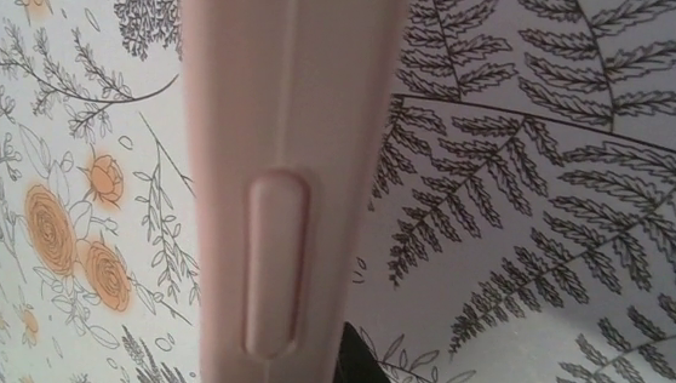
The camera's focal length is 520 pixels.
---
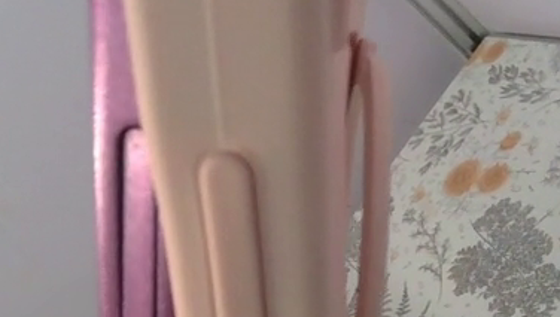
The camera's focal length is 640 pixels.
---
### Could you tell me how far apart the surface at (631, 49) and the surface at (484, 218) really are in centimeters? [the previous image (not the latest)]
~3.7 centimeters

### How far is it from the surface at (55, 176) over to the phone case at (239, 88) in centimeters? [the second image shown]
Best guess: 65.0 centimeters.

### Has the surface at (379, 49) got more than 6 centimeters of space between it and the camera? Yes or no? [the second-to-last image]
No.

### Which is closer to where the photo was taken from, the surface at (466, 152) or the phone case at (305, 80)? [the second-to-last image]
The phone case at (305, 80) is closest.

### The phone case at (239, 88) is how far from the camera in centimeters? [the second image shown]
It's 4.4 centimeters away.

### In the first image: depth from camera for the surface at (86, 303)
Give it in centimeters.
It's roughly 20.1 centimeters from the lens.

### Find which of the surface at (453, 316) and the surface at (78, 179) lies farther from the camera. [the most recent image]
I'd go with the surface at (78, 179).

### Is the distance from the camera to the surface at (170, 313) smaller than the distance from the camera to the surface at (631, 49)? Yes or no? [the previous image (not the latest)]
No.

